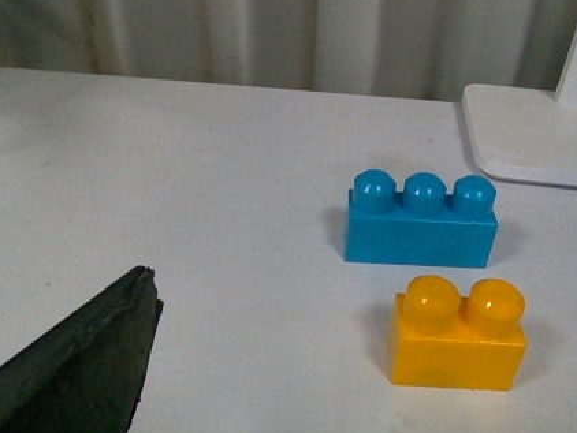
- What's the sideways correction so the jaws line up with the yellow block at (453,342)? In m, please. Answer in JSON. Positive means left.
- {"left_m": -0.054}
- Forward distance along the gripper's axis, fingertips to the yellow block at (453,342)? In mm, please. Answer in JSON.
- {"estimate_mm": 120}
